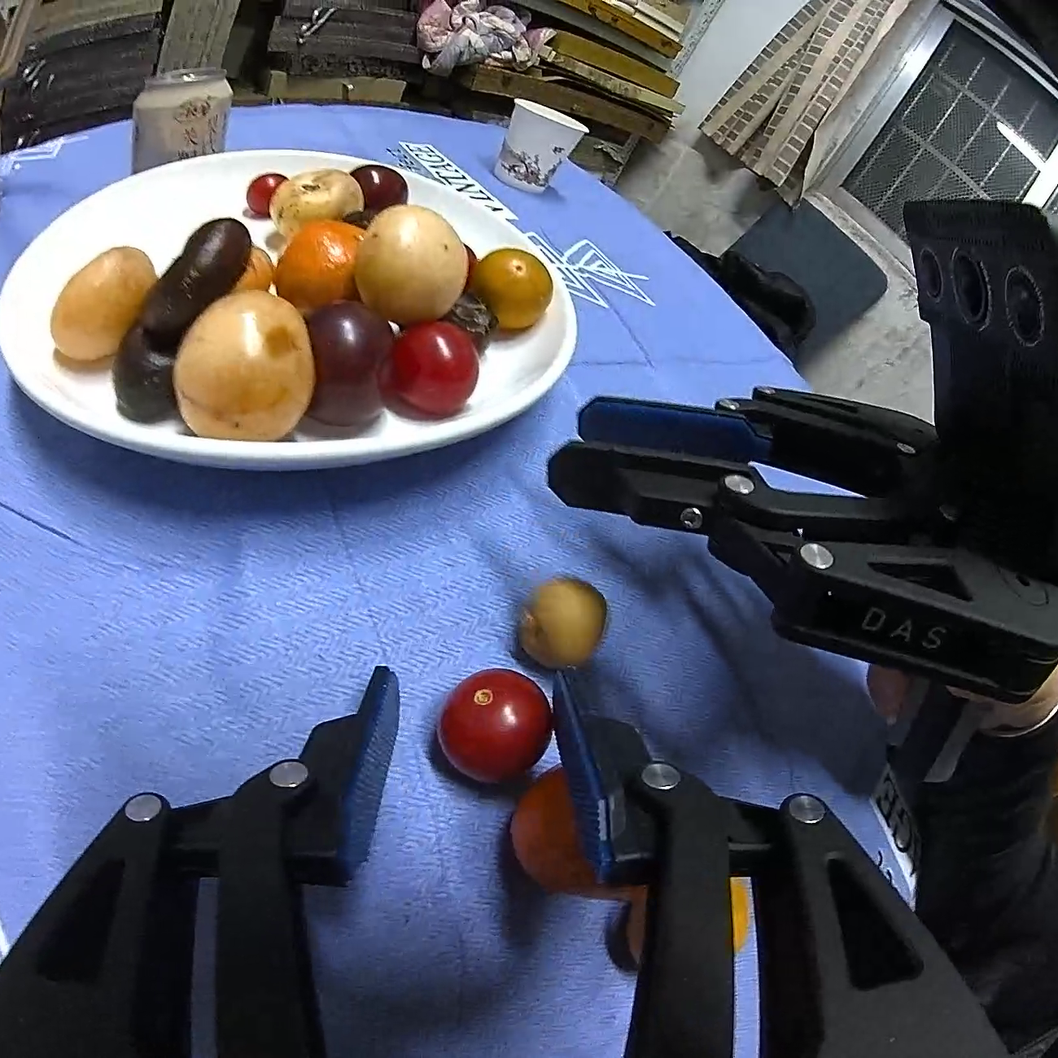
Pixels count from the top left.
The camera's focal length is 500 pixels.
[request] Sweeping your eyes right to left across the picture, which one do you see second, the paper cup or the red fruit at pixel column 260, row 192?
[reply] the red fruit
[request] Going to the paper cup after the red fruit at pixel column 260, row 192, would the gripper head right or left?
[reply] right
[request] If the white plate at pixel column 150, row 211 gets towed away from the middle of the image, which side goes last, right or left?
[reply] right
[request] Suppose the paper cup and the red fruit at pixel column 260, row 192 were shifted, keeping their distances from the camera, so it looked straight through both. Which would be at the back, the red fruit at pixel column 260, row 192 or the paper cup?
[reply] the paper cup
